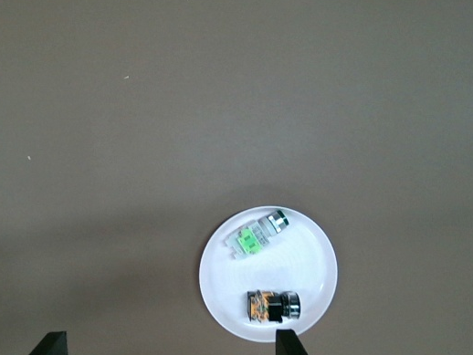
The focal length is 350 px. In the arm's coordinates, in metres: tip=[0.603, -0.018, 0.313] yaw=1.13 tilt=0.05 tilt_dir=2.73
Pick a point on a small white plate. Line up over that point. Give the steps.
Small white plate: pixel (297, 262)
Going straight down, the gripper lands at: (184, 236)
Error right in the image: about 0.153 m
Error up in the image: about -0.037 m
Image right, in the arm's axes = (cos(yaw), sin(yaw)) = (cos(1.13), sin(1.13)) = (0.427, 0.904)
Image up, in the arm's axes = (-sin(yaw), cos(yaw)) = (-0.904, 0.427)
Move = error right * image right + error up * image up = 0.153 * (0.427, 0.904) + (-0.037) * (-0.904, 0.427) = (0.099, 0.123) m
New position = tip + move = (0.603, -0.018) + (0.099, 0.123) = (0.702, 0.105) m
Distance to move = sqrt(0.099^2 + 0.123^2) = 0.158 m
Lined up already (within 0.02 m)? 0.158 >= 0.02, so no
